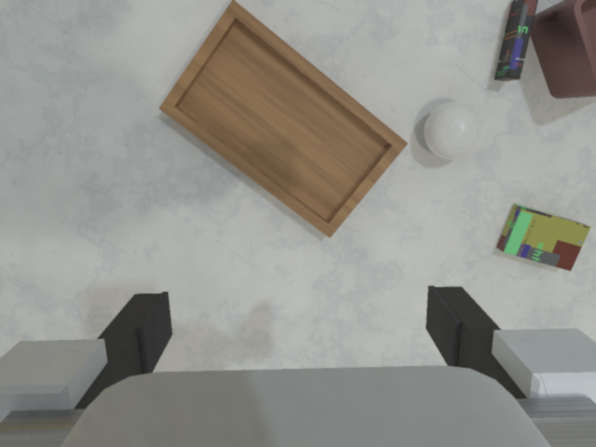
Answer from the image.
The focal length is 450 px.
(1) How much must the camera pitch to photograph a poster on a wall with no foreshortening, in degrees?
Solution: Around 76 degrees.
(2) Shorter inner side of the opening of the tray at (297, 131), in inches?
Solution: Around 2.8 inches.
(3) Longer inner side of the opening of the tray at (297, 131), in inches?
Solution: Around 5.4 inches.
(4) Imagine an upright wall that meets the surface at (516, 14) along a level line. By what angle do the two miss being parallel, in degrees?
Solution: Around 0 degrees.
